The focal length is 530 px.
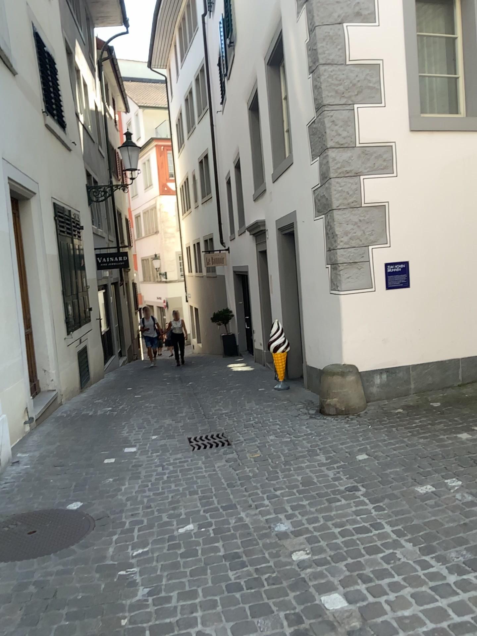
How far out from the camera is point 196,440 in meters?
4.88

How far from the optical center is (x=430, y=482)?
340cm

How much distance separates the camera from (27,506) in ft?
11.9

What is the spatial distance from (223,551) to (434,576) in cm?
106

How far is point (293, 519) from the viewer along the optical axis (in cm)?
311

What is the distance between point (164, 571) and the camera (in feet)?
8.78

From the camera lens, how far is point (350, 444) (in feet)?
14.2

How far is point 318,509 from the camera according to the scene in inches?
126

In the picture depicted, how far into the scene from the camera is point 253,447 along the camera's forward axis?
15.0ft

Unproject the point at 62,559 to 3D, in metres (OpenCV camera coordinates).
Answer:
(-0.96, 1.32, 2.88)

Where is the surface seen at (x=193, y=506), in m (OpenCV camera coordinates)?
(-0.30, 1.24, 3.44)

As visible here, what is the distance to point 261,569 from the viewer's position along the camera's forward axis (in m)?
2.61

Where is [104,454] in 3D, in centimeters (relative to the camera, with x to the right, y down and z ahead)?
(-118, 121, 464)

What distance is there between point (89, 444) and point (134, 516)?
174cm

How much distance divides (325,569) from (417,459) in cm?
154
